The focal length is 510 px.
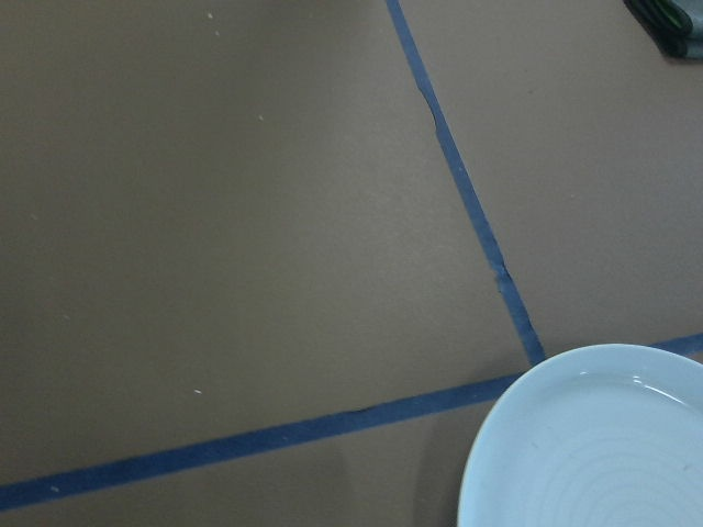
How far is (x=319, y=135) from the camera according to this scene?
1.014ft

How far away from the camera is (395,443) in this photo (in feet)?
0.771

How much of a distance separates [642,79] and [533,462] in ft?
0.964

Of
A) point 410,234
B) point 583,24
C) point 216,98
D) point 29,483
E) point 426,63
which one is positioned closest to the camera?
point 29,483

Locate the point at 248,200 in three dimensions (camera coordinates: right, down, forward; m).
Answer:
(-0.057, -0.037, 0.283)

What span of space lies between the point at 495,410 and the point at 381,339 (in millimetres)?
63

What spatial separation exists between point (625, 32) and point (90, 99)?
0.386 metres

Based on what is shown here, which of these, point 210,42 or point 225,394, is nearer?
point 225,394

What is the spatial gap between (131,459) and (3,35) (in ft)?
0.893

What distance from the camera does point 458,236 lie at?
0.948ft

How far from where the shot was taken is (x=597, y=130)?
0.341 m

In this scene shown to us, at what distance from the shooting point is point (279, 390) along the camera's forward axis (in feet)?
0.783

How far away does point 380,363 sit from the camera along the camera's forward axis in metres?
0.250

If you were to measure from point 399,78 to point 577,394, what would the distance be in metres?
0.222

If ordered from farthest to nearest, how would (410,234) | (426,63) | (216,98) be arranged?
(426,63) → (216,98) → (410,234)

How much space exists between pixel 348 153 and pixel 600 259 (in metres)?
0.159

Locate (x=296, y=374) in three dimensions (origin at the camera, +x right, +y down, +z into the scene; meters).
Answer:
(-0.027, 0.052, 0.243)

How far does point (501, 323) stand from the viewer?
268 millimetres

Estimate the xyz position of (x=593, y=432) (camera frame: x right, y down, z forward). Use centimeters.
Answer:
(11.5, 7.9, 24.3)

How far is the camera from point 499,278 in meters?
0.281

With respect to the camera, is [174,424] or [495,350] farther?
[495,350]

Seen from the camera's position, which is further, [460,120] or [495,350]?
[460,120]

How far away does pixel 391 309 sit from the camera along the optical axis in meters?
0.264
